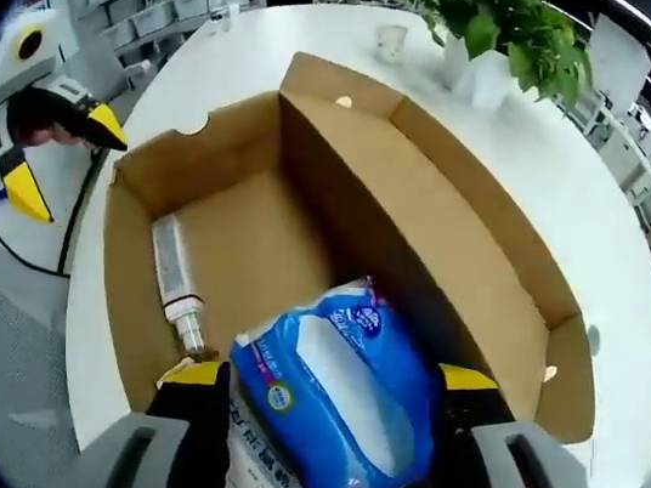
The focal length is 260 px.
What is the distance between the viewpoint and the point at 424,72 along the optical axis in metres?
0.425

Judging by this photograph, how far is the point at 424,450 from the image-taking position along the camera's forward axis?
93 mm

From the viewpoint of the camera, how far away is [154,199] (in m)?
0.195

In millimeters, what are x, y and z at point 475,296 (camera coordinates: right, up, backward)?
(79, -28, -118)

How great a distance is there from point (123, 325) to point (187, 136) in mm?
146

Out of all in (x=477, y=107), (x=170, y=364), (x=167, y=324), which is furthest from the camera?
(x=477, y=107)

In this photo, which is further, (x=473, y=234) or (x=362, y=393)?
(x=473, y=234)

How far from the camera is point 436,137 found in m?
0.237

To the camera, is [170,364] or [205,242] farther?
[205,242]

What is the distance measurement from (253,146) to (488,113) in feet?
1.409

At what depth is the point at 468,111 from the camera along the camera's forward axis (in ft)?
1.171

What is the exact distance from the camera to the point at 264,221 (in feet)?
0.729

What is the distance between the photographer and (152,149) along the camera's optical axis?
15.9cm

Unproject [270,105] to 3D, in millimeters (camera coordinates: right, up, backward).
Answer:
(-46, 115, -187)

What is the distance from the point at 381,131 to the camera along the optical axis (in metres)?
0.227

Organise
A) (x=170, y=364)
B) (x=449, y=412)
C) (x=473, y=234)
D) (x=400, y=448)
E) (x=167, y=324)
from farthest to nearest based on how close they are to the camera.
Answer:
(x=473, y=234), (x=167, y=324), (x=170, y=364), (x=400, y=448), (x=449, y=412)

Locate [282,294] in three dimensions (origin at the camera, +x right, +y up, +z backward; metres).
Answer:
(-0.033, -0.038, -0.191)

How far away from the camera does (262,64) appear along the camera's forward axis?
15.93 inches

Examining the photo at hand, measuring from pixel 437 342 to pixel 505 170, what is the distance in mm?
298

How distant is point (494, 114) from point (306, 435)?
0.547 meters

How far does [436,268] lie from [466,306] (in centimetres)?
2.4

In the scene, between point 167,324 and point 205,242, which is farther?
point 205,242

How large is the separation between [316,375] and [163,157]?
7.61 inches
